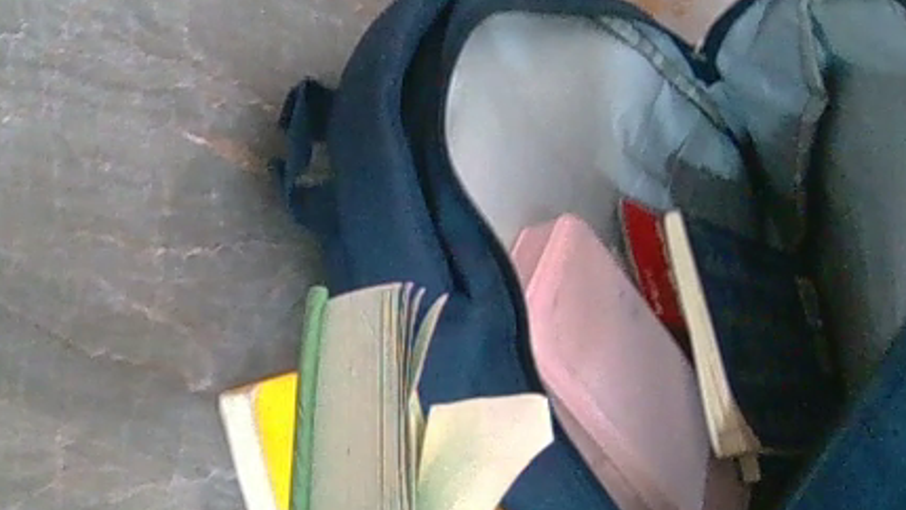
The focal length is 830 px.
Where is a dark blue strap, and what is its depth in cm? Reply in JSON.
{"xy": [306, 106], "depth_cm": 35.0}
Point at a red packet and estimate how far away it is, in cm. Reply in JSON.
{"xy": [662, 296], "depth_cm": 38.4}
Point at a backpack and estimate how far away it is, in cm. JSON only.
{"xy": [837, 57], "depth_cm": 38.1}
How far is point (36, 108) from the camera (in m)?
0.30
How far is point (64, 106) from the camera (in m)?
0.30
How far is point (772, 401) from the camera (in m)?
0.39
